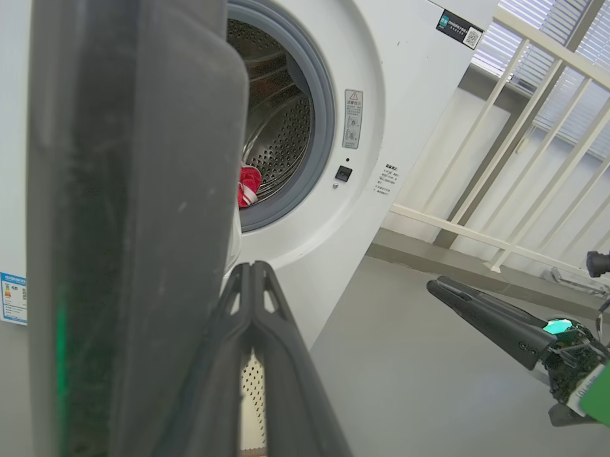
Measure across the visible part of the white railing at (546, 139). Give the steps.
Physical size ~ 75.6 cm
Endpoints: (487, 243), (591, 64)
Size in the image = sqrt((591 - 487)**2 + (243 - 64)**2) = 207 px
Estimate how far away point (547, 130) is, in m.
1.204
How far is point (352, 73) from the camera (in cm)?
41.9
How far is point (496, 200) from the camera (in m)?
1.379
